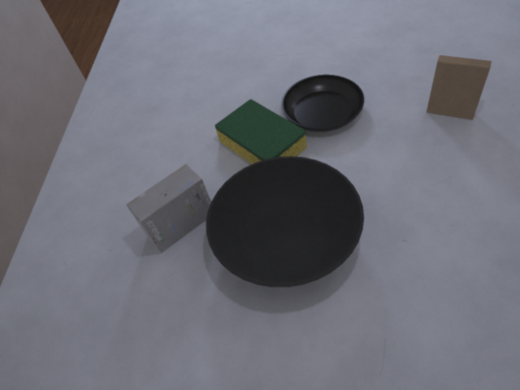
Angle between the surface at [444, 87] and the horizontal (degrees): 90°
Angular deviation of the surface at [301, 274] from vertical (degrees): 49°
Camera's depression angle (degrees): 51°
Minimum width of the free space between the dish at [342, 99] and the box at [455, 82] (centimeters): 7.6cm
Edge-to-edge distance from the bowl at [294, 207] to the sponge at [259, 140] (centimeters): 1.2cm
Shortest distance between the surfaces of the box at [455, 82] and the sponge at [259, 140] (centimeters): 15.6cm
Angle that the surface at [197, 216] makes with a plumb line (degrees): 0°
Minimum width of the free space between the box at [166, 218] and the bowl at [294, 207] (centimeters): 1.1cm
